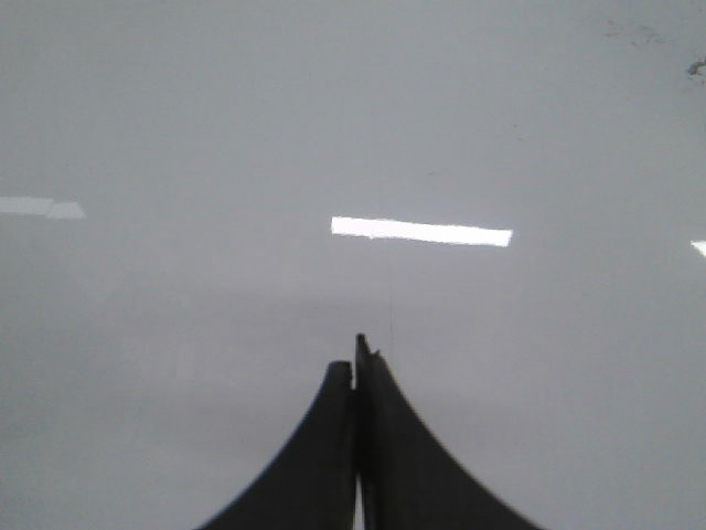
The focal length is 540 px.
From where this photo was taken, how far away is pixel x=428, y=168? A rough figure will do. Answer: About 32 cm
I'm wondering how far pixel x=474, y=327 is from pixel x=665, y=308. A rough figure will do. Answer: About 11 cm
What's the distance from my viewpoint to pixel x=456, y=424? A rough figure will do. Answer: About 32 cm
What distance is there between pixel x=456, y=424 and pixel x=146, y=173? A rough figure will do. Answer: About 24 cm
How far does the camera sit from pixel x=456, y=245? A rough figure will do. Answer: About 32 cm
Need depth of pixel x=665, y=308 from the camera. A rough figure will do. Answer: About 32 cm
